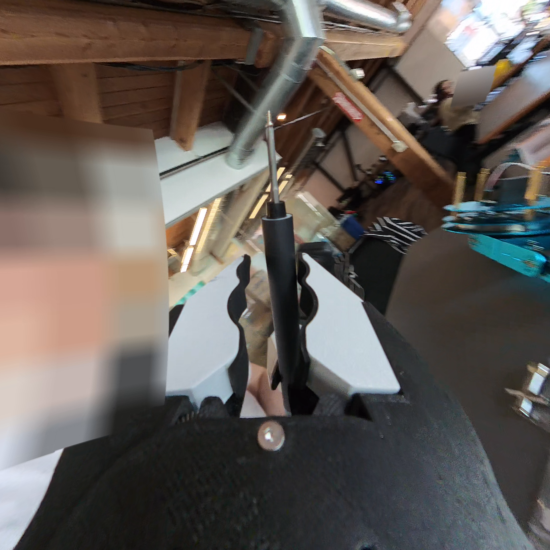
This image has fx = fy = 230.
measured depth of the handle at pixel (281, 268) (inches)	5
the point at (424, 278) distance from viewpoint (inches)	17
depth of the point at (279, 255) (inches)	5
